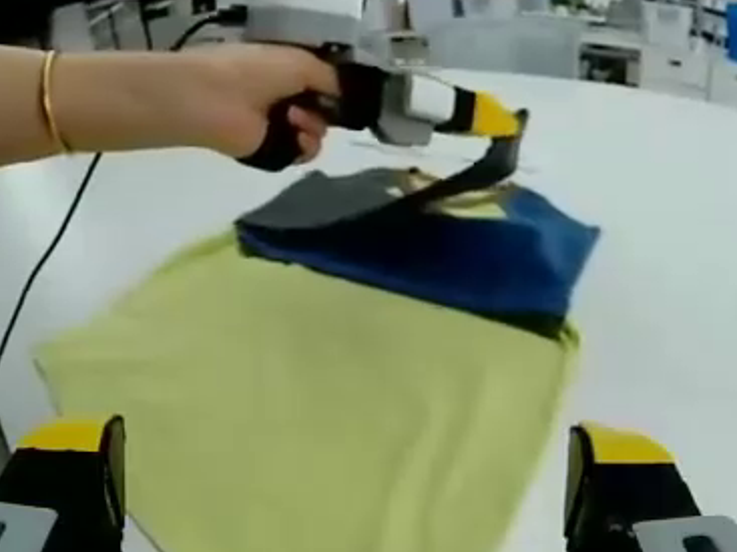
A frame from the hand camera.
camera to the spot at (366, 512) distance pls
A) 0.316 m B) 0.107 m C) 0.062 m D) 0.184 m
D) 0.184 m
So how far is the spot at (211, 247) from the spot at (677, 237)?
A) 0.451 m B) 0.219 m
A) 0.451 m
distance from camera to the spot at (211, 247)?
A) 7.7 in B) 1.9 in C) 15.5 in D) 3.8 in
C) 15.5 in
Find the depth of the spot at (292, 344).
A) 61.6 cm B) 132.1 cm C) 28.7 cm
C) 28.7 cm
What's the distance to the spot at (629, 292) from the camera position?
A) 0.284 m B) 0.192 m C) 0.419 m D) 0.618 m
A) 0.284 m
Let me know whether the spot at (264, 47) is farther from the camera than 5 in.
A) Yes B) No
A) Yes
